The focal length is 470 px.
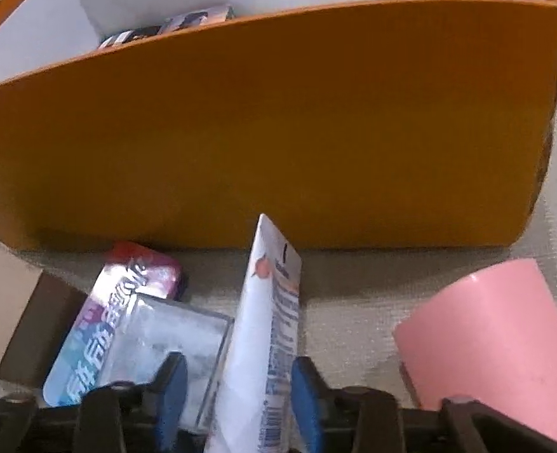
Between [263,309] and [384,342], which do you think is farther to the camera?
[384,342]

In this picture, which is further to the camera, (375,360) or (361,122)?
(375,360)

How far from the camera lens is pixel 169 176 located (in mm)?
183

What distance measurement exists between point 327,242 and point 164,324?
0.264 ft

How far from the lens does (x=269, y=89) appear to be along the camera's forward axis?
13.9 cm

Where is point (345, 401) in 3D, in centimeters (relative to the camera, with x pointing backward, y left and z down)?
(-9.2, -1.4, 3.6)

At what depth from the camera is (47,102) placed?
0.15 meters

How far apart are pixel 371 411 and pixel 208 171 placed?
11.6 cm

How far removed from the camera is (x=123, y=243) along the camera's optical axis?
0.23m

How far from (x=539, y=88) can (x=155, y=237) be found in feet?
0.58

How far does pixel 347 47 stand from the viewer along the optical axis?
12.2 centimetres

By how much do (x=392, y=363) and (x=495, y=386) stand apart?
61 millimetres

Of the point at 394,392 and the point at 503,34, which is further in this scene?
the point at 394,392

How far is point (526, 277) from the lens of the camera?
0.14 m

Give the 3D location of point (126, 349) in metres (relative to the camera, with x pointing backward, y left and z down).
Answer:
(-0.170, 0.058, 0.047)

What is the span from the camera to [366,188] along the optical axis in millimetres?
174

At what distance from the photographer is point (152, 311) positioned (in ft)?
0.58

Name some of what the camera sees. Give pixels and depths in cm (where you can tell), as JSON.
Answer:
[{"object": "pink cup", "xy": [503, 354], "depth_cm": 13.0}, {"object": "white tube", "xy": [267, 323]}, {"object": "orange box", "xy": [223, 131], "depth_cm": 15.7}]
